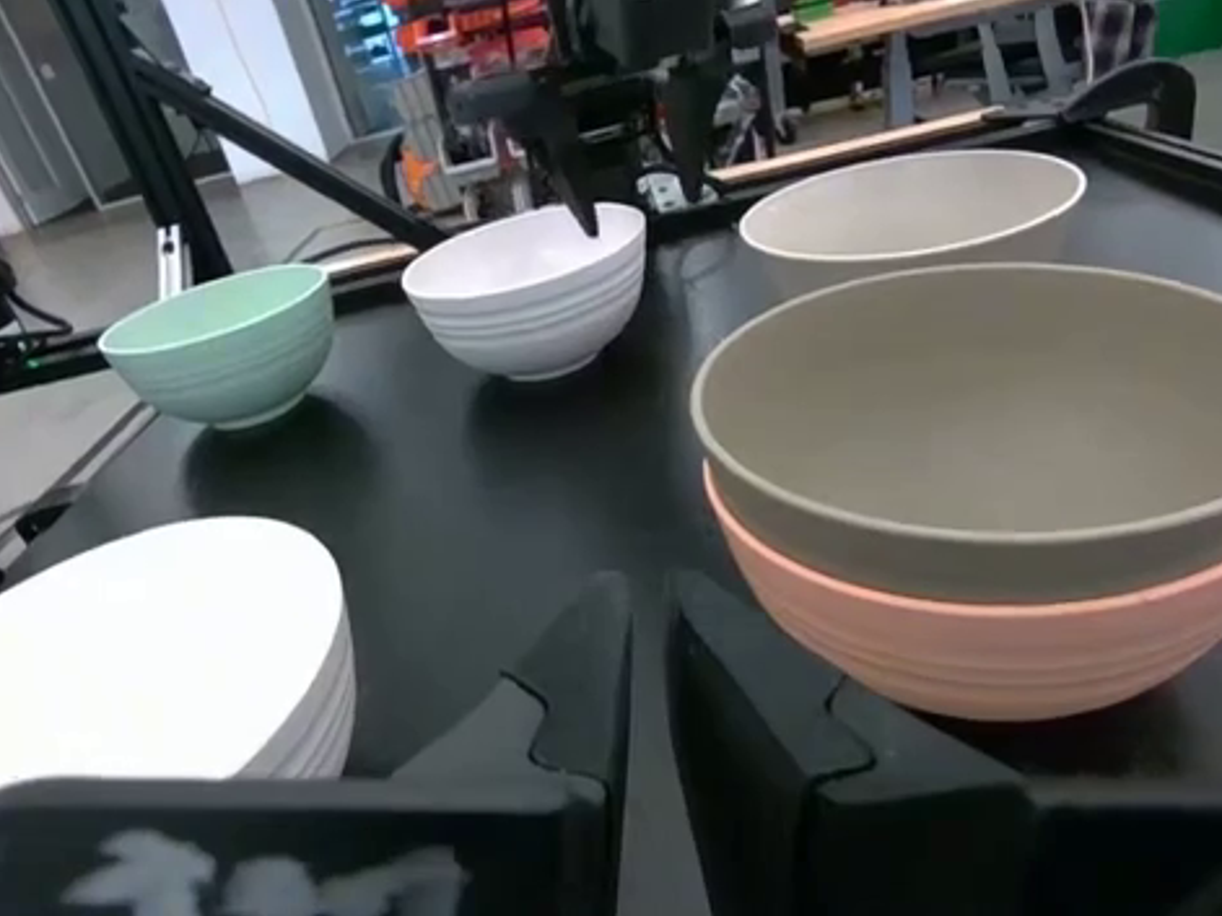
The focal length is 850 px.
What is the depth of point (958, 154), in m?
0.487
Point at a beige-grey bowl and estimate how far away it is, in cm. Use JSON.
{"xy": [935, 208], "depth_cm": 49.7}
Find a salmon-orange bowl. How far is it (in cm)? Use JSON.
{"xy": [992, 662], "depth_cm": 18.6}
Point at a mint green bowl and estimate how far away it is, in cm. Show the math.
Position in the image: (214, 354)
Opposite edges: (130, 386), (331, 323)
Size in pixels = √((331 − 130)² + (386 − 323)²) = 211 px
Actual size ≈ 12.6 cm
Distance from the camera = focal length × actual size ÷ size in pixels = 850 × 12.6 ÷ 211 = 50.8 cm
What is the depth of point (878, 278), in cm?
28.1
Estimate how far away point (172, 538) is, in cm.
29.6
